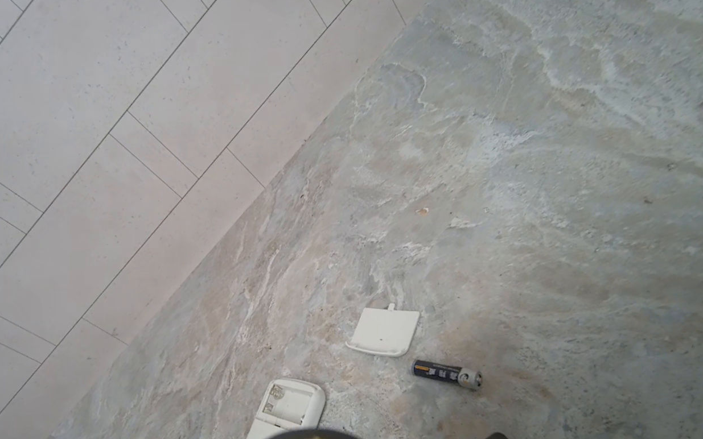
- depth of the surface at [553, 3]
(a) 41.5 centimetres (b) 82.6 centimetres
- (a)
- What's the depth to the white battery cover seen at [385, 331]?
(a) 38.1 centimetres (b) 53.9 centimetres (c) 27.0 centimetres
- (c)
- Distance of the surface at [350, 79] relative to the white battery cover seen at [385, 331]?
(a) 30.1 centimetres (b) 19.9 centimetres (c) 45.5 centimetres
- (c)
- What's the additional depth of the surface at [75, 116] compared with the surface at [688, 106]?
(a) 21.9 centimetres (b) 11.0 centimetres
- (a)
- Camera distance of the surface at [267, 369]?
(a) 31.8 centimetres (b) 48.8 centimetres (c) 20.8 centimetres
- (a)
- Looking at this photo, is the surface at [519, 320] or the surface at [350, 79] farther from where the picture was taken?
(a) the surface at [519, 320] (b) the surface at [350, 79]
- (b)
